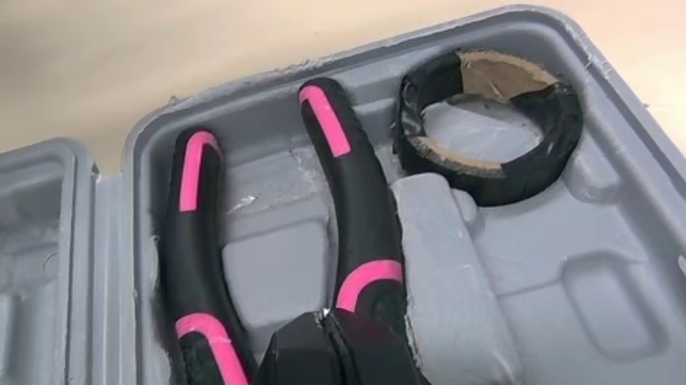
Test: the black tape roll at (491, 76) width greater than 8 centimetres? no
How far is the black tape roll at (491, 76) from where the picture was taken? 5.9 inches
